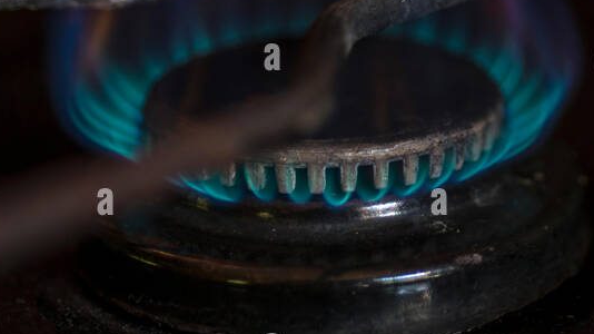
Would you say the burner cap lies more than 0.85 metres from where the camera is?
No.
What's the range from the camera to the point at x=554, y=53? No need to be exact.
About 0.48 metres.
Distance of the burner cap at x=364, y=127 relative to the point at x=402, y=236? No need to be exact.
About 0.02 metres.
how far away is the point at x=402, y=236 from the camera in this shot
No need to be exact.
About 0.42 metres.
Using depth, how far is the point at x=544, y=80 from the point at x=548, y=307? No need to be exact.
About 0.06 metres.
